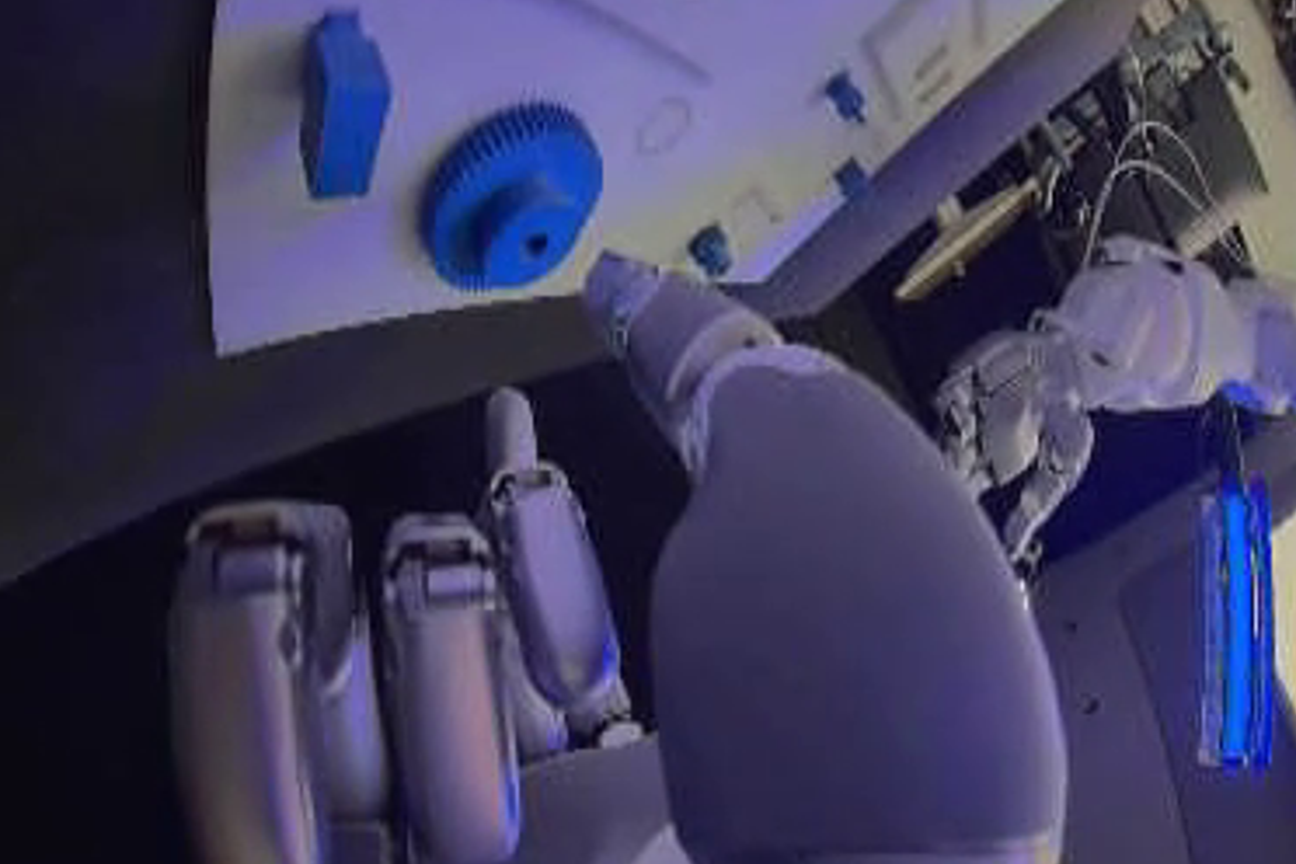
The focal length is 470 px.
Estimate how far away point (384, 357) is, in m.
0.176
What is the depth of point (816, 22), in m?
0.137
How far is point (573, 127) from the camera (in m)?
0.121
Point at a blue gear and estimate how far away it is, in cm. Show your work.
Location: (510, 200)
Edges: (438, 271), (584, 126)
Apparent span = √((584 - 438)² + (271 - 126)²) = 206 px
True span ≈ 5.5 cm
Distance from the camera = focal length × true span / apparent span = 470 × 5.5 / 206 = 12.5 cm
